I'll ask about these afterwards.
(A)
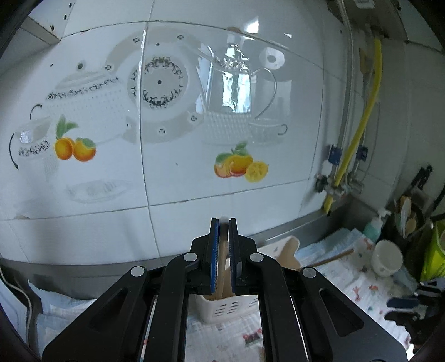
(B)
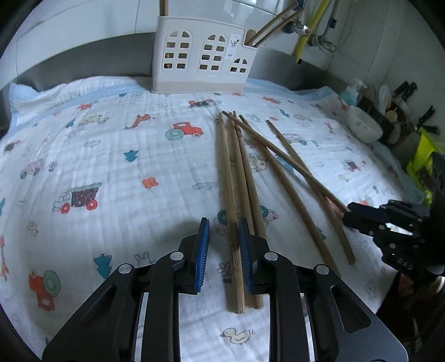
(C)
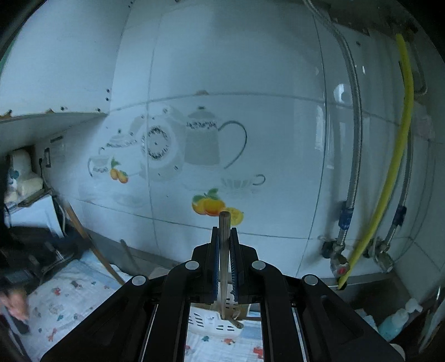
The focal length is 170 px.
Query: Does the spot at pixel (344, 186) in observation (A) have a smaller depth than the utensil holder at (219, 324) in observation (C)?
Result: no
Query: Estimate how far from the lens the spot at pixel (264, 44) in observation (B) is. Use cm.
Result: approximately 34.5 cm
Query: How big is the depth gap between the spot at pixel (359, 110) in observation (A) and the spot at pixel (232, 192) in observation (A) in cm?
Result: approximately 9.0 cm
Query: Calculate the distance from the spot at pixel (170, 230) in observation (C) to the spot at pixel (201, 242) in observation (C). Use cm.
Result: approximately 7.4 cm
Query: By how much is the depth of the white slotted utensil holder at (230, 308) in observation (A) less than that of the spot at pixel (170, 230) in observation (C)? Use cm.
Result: 14.7 cm
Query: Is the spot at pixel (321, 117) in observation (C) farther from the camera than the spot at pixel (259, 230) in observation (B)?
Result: yes
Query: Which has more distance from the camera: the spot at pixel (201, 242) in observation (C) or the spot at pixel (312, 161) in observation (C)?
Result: the spot at pixel (201, 242) in observation (C)
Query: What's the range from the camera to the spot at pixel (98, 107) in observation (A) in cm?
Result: approximately 14.6 cm
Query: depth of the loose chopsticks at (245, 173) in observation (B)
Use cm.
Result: approximately 17.0 cm
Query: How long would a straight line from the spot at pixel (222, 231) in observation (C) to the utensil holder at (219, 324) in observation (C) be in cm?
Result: approximately 26.3 cm
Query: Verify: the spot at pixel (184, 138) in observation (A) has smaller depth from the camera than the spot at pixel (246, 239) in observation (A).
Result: no
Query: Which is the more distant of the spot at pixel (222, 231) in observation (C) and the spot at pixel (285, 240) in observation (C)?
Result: the spot at pixel (285, 240) in observation (C)
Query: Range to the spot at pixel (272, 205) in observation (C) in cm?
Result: approximately 28.9 cm
